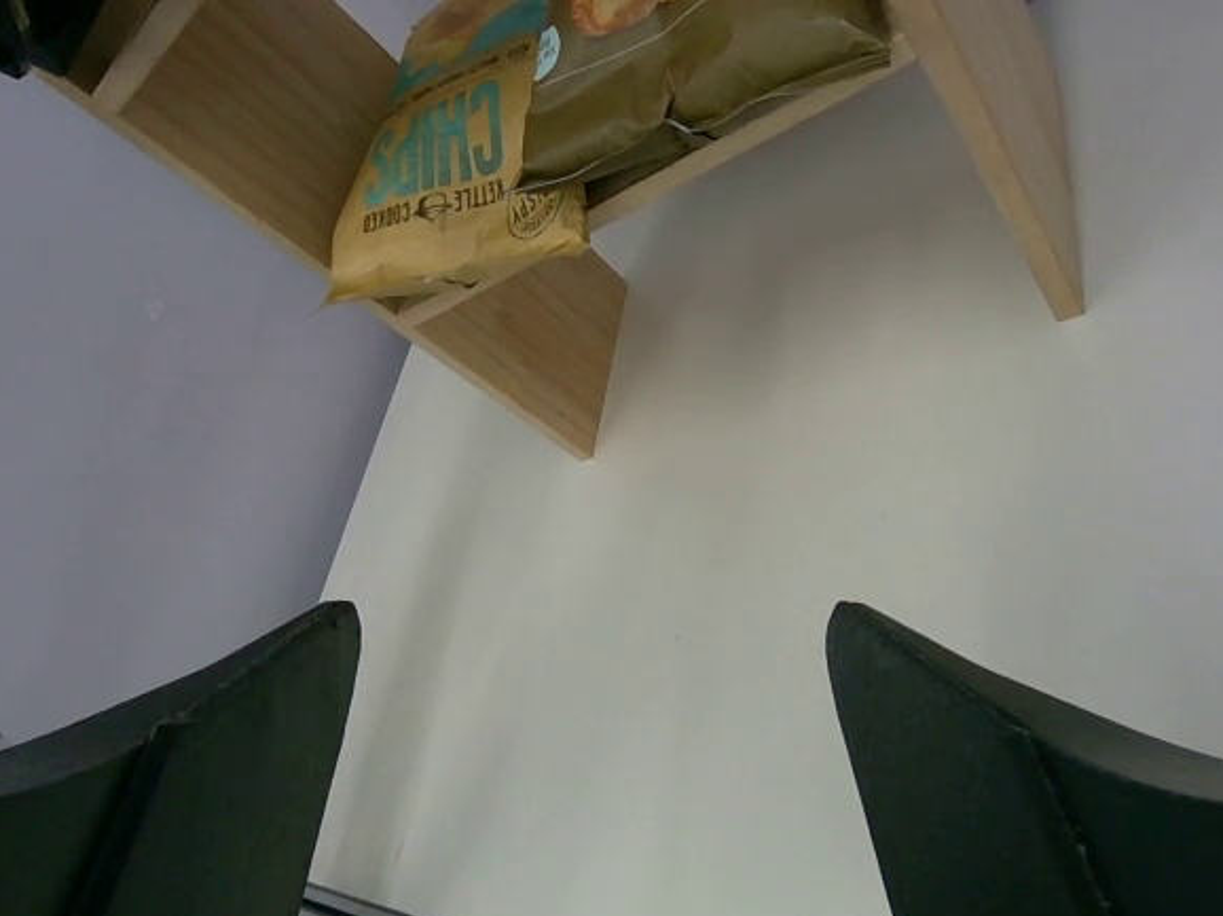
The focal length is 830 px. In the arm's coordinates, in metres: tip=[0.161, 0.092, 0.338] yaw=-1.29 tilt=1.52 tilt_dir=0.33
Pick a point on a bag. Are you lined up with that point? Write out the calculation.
Bag: at (432, 221)
Spot straight below the gripper: (1112, 900)
Offset right in the image ≈ -0.179 m
Offset up in the image ≈ 0.358 m
Image right, in the arm's axes = (cos(yaw), sin(yaw)) = (cos(-1.29), sin(-1.29)) = (0.277, -0.961)
Image up, in the arm's axes = (-sin(yaw), cos(yaw)) = (0.961, 0.277)
Move = offset right · image right + offset up · image up = -0.179 · (0.277, -0.961) + 0.358 · (0.961, 0.277) = (0.294, 0.271) m
New position = tip + move = (0.161, 0.092) + (0.294, 0.271) = (0.455, 0.363) m
Length of the move = √(0.294² + 0.271²) = 0.400 m
Lined up (within 0.02 m)? 0.400 ≥ 0.02, so no
